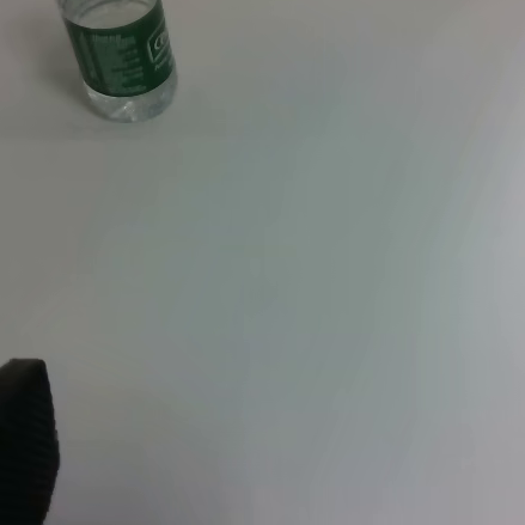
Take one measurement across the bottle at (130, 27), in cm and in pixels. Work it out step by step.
Actual span: about 5.6 cm
Edge pixels: (71, 40), (166, 20)
Span in the image = sqrt((166 - 71)^2 + (40 - 20)^2) = 97 px
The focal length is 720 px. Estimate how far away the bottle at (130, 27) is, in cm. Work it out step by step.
Distance from the camera = focal length * actual span / span in the image = 720 * 5.6 / 97 = 41.6 cm
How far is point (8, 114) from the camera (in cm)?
46.6
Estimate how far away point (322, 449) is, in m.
0.341
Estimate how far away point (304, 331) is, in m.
0.377
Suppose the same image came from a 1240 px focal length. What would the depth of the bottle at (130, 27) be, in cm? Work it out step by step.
Distance from the camera = focal length * actual span / span in the image = 1240 * 5.6 / 97 = 71.6 cm
